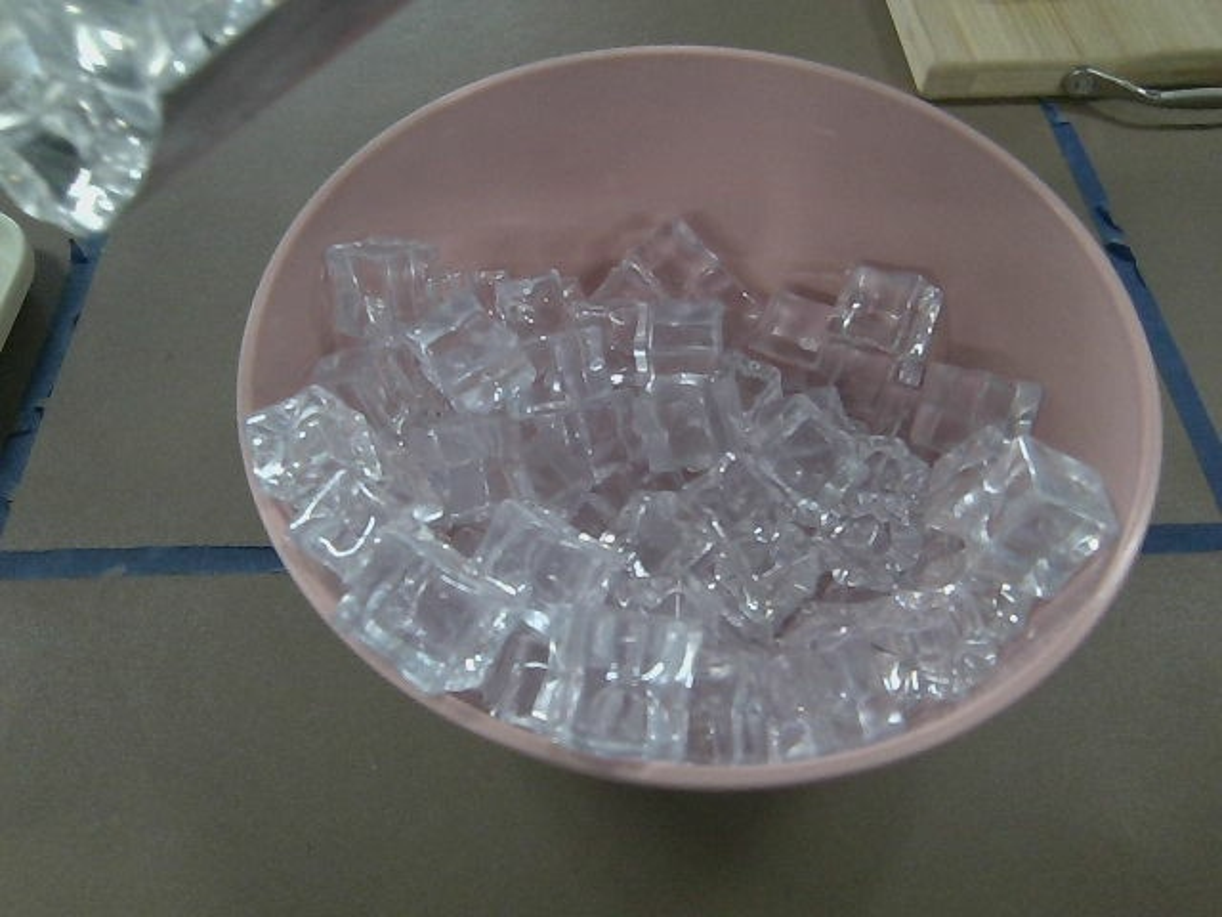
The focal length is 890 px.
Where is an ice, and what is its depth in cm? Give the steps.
Location: (379, 272)
Opposite edges: (380, 237), (380, 341)
Apparent size = 341 - 237 = 104 px
Real size: about 2.8 cm
Depth = focal length * real size / apparent size = 890 * 2.8 / 104 = 24.0 cm
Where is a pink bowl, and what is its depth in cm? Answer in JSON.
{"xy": [799, 163], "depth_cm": 25.8}
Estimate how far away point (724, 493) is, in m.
0.226
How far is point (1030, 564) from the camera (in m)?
0.189
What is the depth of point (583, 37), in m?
0.415
